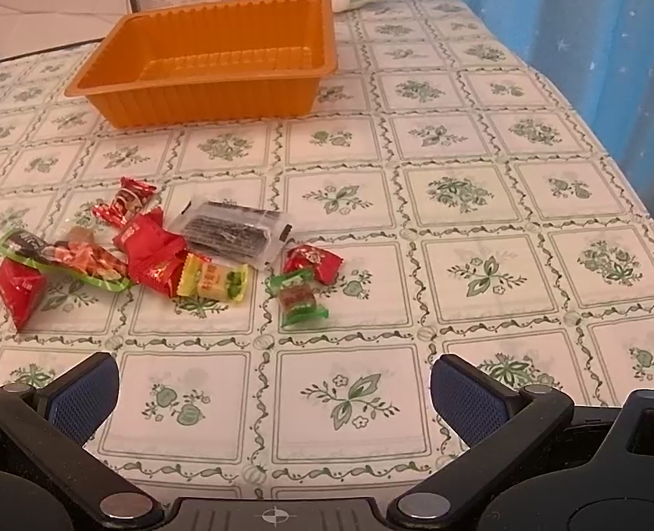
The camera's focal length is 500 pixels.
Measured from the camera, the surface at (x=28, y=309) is 31.7cm away.
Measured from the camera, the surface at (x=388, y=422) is 27.5cm away.
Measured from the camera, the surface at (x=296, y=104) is 48.1cm away.
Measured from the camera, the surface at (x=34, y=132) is 51.9cm away.
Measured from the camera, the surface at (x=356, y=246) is 37.1cm away.
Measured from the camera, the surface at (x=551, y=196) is 40.0cm away.
